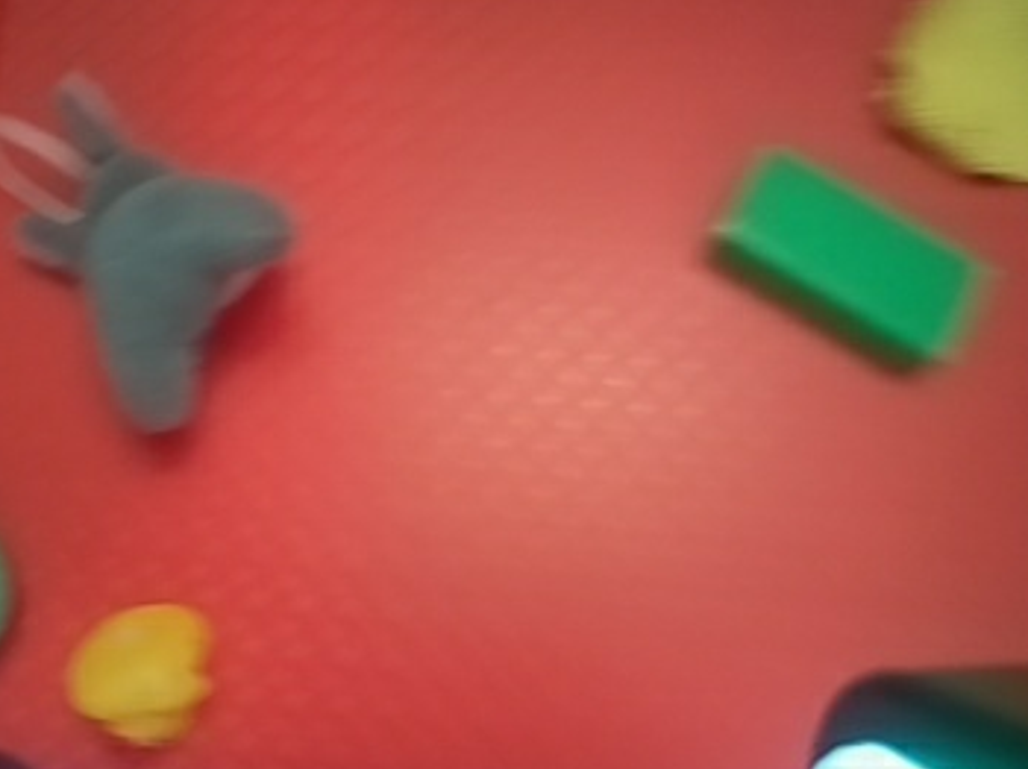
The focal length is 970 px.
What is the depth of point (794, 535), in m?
0.239
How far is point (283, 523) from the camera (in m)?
0.241
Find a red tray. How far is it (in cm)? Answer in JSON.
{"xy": [544, 526], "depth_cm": 24.0}
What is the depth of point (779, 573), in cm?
23.8
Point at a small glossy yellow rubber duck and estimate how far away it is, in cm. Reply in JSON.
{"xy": [139, 667], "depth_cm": 21.3}
